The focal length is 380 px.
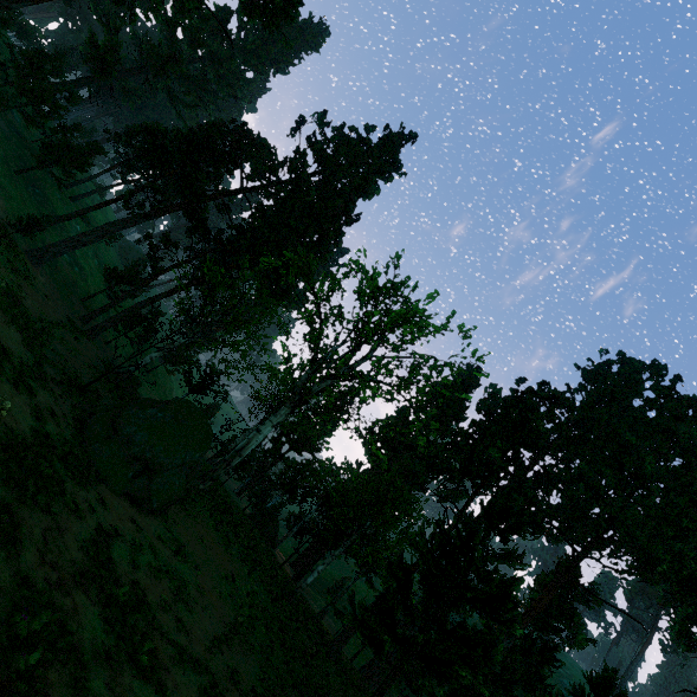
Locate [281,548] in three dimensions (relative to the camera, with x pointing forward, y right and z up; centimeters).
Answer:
(5872, -1037, -3101)

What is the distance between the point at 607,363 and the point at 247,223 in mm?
55227

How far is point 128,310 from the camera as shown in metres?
34.9

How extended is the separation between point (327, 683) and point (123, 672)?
1510cm

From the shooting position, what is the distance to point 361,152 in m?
43.0

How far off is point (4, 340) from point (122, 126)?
8635cm

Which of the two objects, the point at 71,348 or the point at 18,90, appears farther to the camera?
the point at 18,90

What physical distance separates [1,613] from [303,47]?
99.5m

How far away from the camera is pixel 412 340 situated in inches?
882

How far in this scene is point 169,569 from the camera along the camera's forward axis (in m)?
16.0

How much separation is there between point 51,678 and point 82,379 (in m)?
20.9

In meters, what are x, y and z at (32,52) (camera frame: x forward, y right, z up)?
(49.41, -40.14, 37.66)

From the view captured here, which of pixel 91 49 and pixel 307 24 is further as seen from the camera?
pixel 307 24

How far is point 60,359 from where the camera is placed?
945 inches

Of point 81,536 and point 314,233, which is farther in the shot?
point 314,233

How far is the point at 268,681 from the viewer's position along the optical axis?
16.0 meters

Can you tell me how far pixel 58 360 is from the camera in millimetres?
23576

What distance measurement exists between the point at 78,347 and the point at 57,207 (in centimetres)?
2720

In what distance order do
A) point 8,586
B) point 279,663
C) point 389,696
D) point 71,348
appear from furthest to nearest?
point 389,696, point 71,348, point 279,663, point 8,586

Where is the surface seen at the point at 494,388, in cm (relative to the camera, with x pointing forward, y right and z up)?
(4992, 1944, -535)

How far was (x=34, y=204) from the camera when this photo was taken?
40.9 m

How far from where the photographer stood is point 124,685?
9.07m

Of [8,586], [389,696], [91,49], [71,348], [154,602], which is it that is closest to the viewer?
[8,586]
